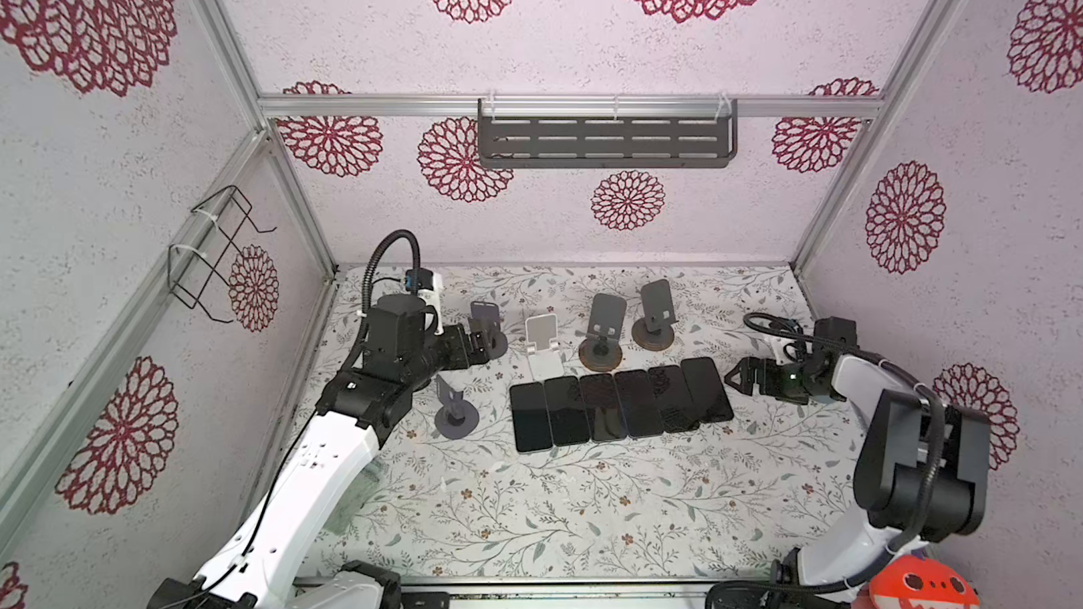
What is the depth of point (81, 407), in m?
0.57
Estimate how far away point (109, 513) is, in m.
0.65
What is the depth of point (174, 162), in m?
0.76
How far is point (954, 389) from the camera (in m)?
0.83
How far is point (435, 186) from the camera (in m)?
1.11
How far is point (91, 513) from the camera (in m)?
0.62
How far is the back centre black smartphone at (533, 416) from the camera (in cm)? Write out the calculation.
Opposite edges: (533, 380), (533, 453)
Real size ≈ 14.9 cm
Apparent size = 453 − 380 = 73 px
Focal length ≈ 500 px
Distance from the camera = focal length × real size ÷ apparent size = 500 × 14.9 ÷ 73 = 102.1 cm
